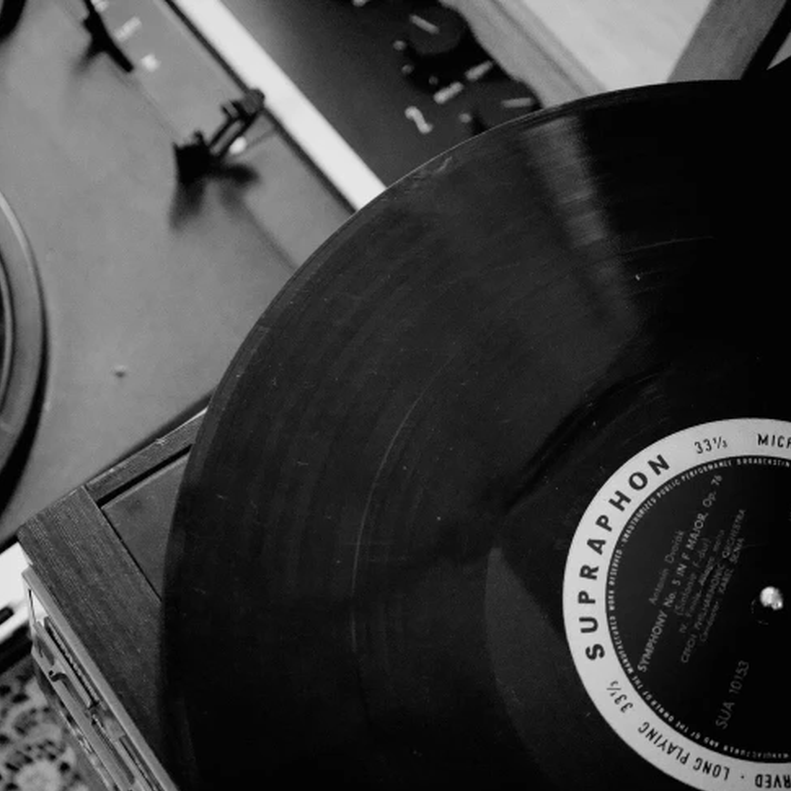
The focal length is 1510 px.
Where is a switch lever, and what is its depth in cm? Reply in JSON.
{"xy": [219, 139], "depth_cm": 48.1}
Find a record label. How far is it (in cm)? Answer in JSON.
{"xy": [762, 612], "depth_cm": 37.9}
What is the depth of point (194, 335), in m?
0.465
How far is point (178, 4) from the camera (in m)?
0.498
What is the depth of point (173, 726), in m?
0.360
